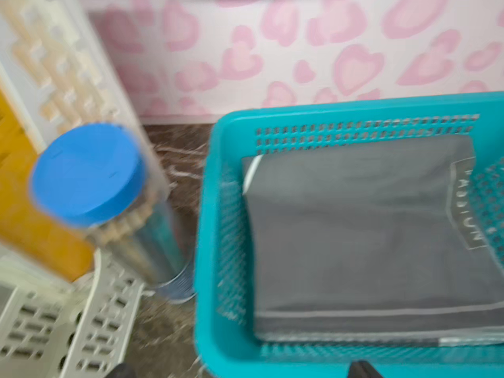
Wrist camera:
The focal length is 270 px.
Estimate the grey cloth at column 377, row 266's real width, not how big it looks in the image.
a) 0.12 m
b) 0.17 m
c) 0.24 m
c)
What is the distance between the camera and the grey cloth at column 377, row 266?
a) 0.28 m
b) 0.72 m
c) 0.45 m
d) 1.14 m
a)
